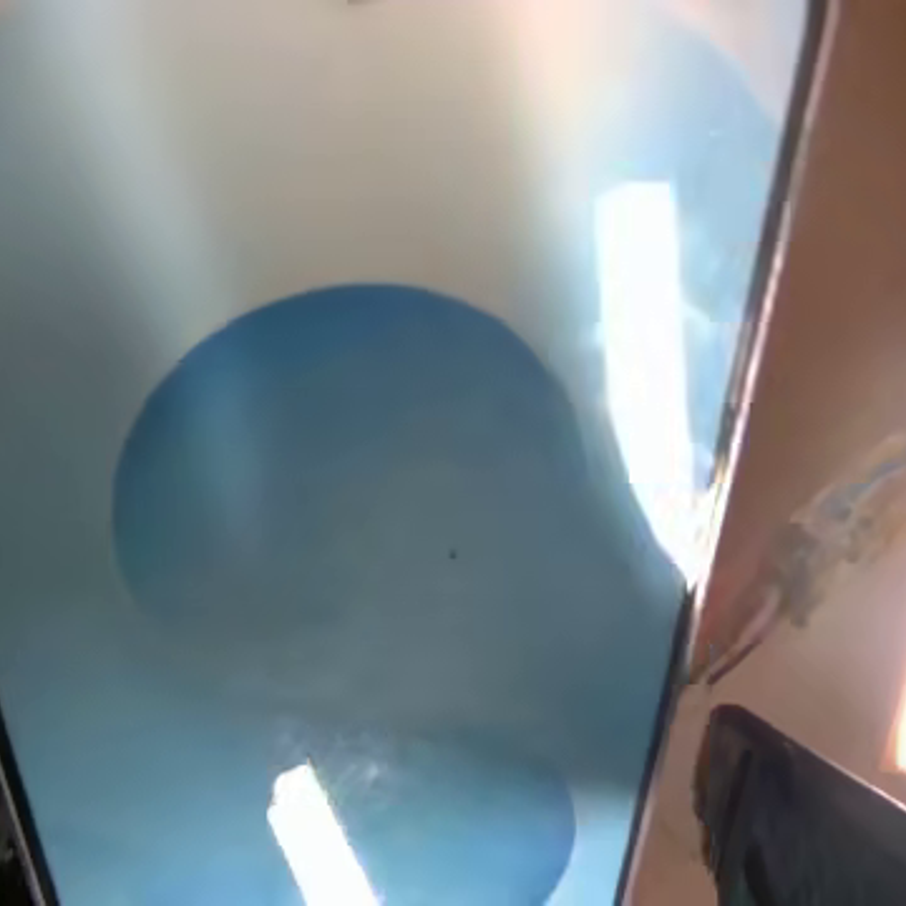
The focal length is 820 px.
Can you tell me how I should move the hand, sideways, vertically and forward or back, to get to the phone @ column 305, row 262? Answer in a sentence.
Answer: 0.5 centimeters left, 5.8 centimeters up and 0.9 centimeters back to get there.
